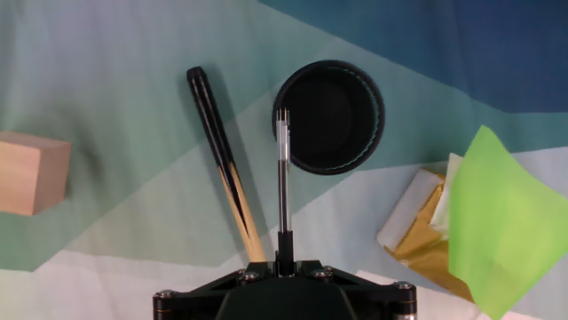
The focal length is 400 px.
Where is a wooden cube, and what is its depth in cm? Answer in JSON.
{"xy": [34, 156], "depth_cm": 33.9}
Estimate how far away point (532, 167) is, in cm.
43.5
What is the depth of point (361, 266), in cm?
43.8
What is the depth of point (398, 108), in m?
0.416
